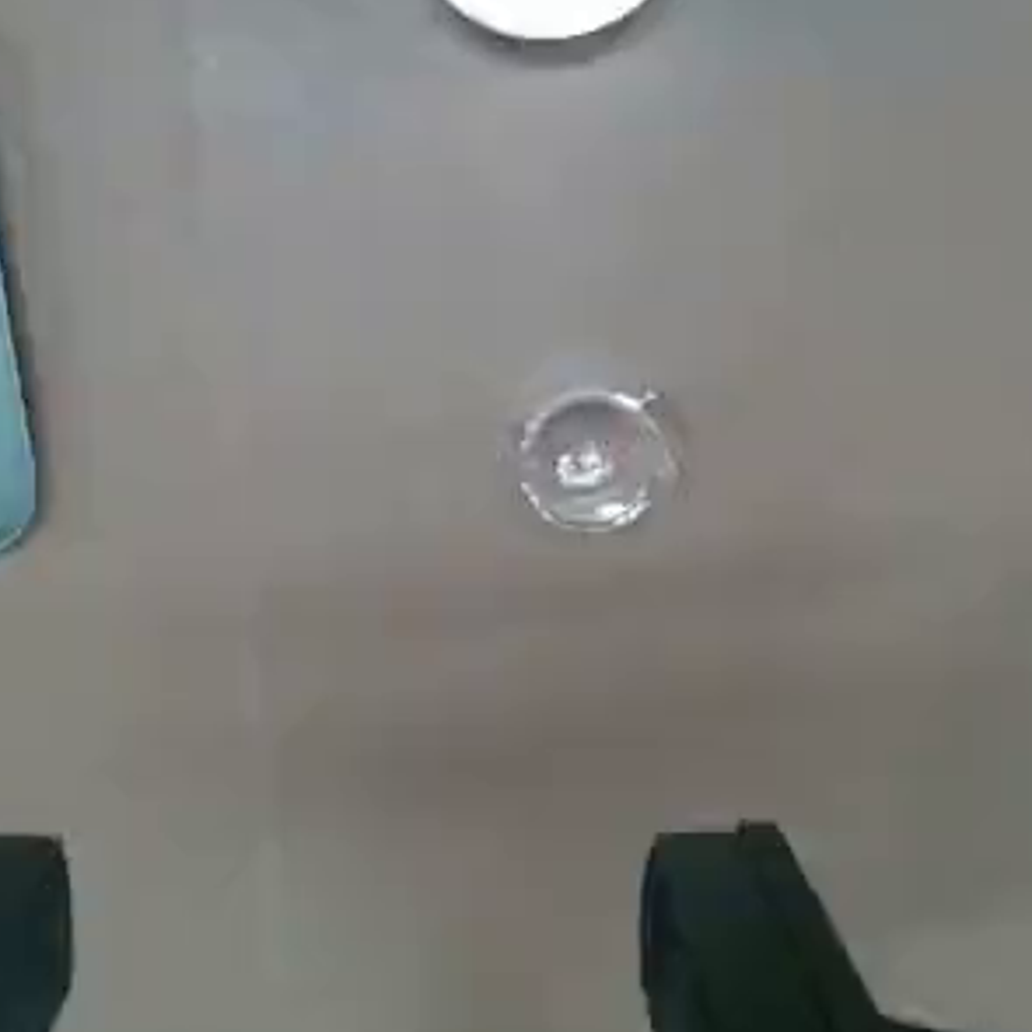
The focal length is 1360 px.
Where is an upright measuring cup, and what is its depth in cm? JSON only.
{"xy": [596, 456], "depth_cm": 62.4}
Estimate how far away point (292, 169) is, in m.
0.609
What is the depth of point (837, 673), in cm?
63.6
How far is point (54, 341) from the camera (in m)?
0.618
